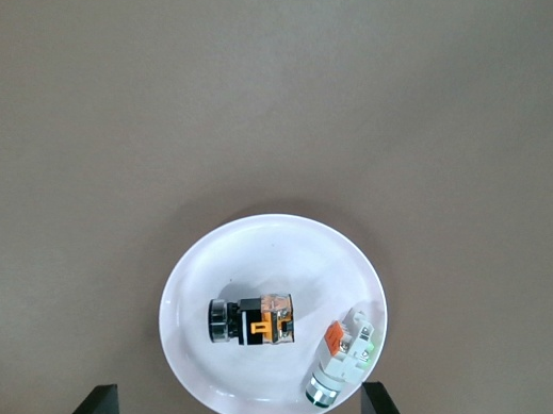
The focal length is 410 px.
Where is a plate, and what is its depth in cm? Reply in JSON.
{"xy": [254, 255], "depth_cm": 33.6}
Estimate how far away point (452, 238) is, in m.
0.340
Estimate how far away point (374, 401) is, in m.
0.131
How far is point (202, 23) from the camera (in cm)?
29.8
